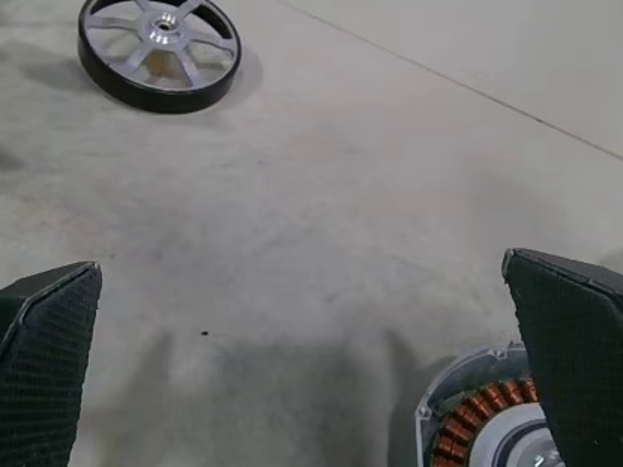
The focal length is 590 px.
In the actual world, point [36, 352] is how far from point [68, 185]? [cm] Answer in JSON. -> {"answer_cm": 17.6}
Point [240, 78] and point [418, 215]: which of them is farther from the lens? Answer in JSON. -> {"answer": "point [240, 78]"}
camera distance: point [54, 277] less than point [308, 222]? Answer in JSON. -> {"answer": true}
For the log: distance between point [222, 179] and point [418, 215]? [cm] Answer in JSON. -> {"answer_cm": 8.4}
How far off is point [240, 78] from point [308, 222]? [cm] Answer in JSON. -> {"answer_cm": 10.8}
From the viewpoint of this shot, is point [36, 352] under 17 cm away? Answer in JSON. -> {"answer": true}
the depth at point [222, 179]? [cm] Answer in JSON. -> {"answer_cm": 25.4}
In this image, is point [68, 185] over 54 cm away from the camera? Answer in JSON. -> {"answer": false}
